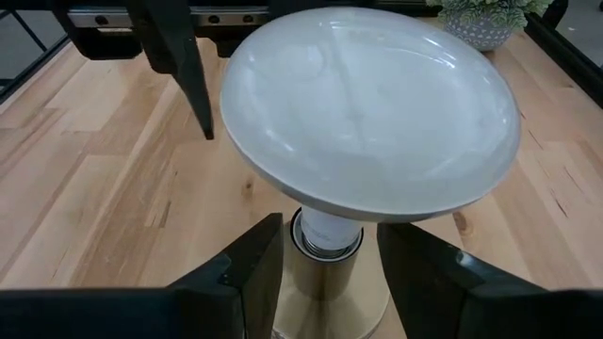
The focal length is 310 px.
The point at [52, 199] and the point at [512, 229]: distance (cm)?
39.5 centimetres
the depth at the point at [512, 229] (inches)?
10.0 inches
